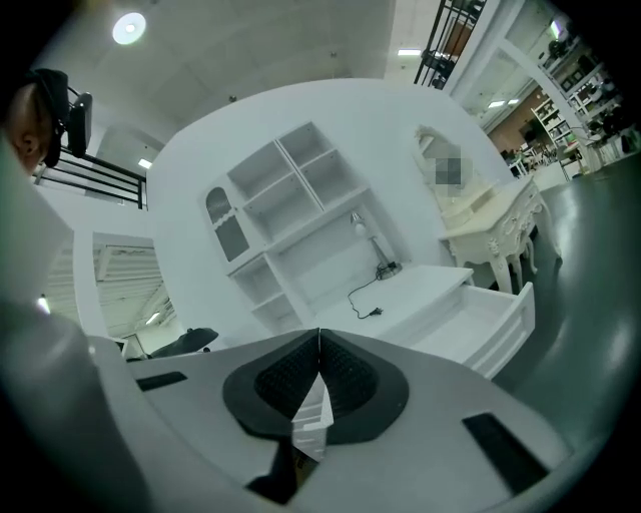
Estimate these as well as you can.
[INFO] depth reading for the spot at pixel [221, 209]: 86.7 cm
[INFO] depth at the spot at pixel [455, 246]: 83.3 cm
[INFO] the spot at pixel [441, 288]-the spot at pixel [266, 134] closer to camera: the spot at pixel [441, 288]
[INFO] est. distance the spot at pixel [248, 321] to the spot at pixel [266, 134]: 160.3 cm
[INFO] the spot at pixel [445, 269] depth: 50.2 cm
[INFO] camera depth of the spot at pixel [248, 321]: 109.5 cm
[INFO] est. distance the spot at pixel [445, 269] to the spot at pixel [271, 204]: 107.1 cm
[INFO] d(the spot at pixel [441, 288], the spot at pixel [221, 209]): 120.5 cm
